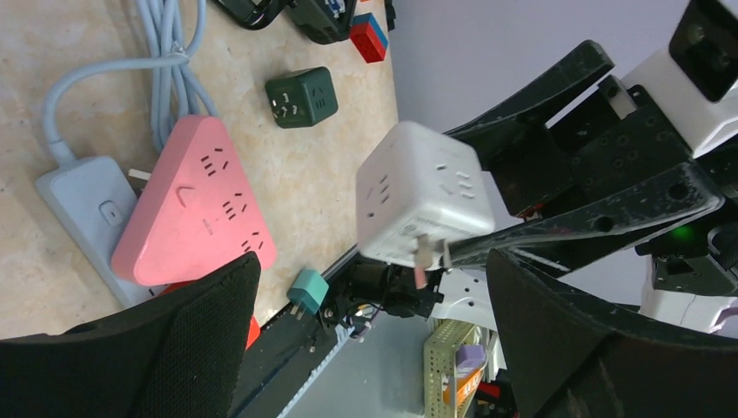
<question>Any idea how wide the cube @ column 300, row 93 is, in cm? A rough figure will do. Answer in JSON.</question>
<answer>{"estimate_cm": 8}</answer>
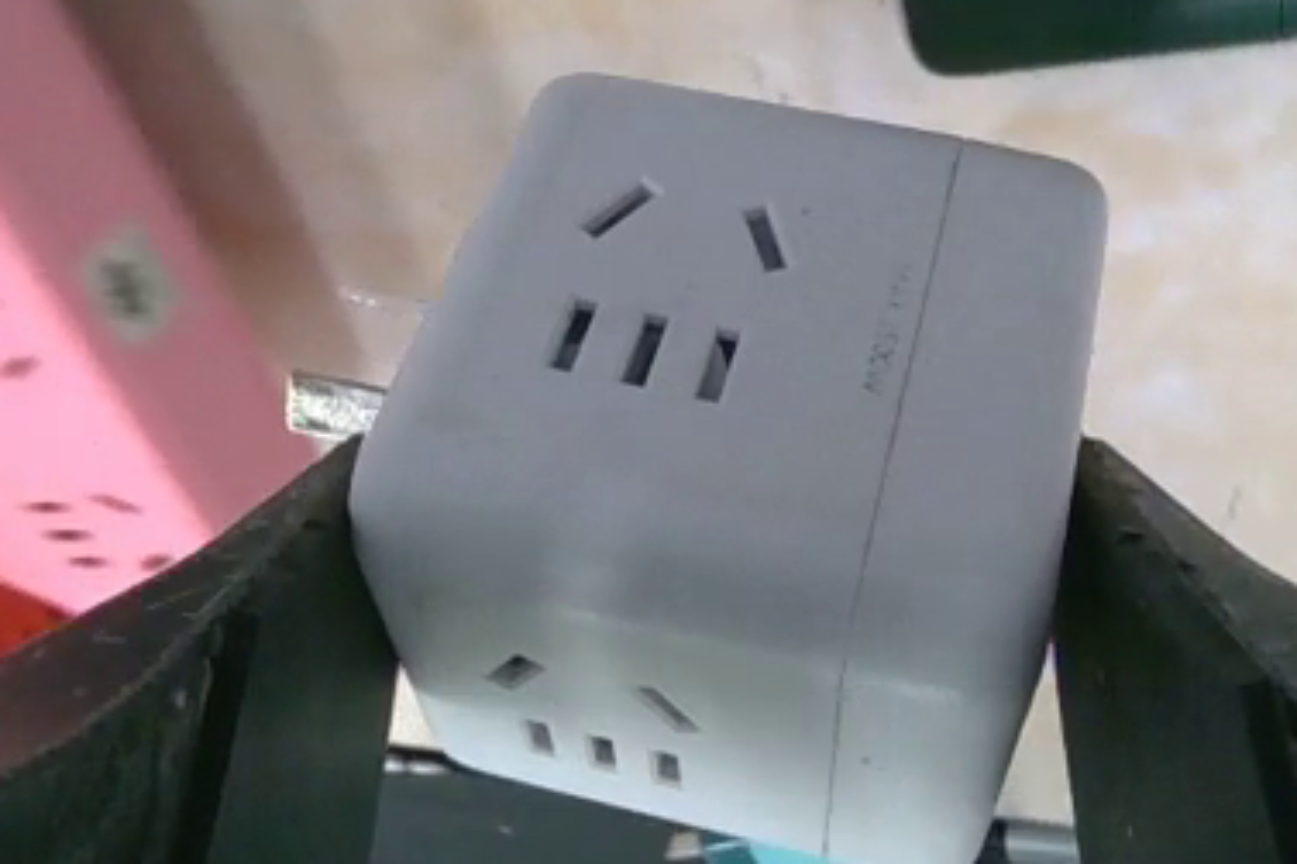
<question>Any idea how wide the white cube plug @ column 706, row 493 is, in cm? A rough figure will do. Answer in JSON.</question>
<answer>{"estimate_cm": 5}</answer>
